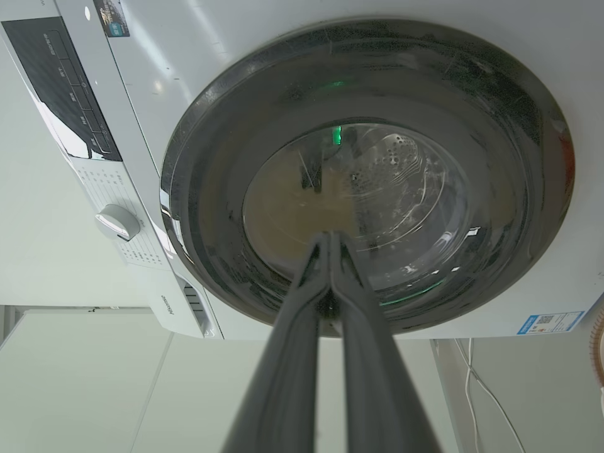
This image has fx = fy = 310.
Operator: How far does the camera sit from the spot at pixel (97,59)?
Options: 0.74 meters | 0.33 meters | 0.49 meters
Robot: 0.33 meters
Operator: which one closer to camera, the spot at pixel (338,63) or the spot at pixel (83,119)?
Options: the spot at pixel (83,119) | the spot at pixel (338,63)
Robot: the spot at pixel (338,63)
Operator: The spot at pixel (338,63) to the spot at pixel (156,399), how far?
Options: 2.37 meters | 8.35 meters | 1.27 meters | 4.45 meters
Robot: 1.27 meters
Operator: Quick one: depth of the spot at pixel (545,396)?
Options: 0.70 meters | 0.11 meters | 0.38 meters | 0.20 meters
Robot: 0.70 meters
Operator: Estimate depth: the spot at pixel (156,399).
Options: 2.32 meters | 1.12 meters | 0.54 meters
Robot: 1.12 meters
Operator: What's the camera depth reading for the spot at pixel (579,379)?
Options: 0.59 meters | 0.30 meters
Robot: 0.59 meters
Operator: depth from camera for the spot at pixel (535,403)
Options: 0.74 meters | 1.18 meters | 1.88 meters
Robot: 0.74 meters
